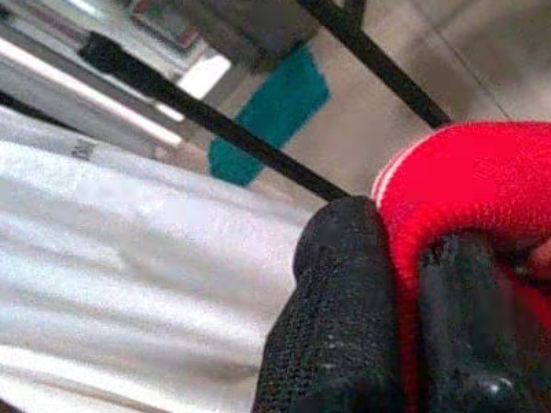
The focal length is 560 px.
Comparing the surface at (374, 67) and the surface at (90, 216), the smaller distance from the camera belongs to the surface at (90, 216).
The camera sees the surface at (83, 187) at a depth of 53 centimeters.
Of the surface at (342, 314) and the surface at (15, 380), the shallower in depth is the surface at (342, 314).
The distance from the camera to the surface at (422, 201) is 8 centimeters.
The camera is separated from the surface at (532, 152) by 8 centimeters.
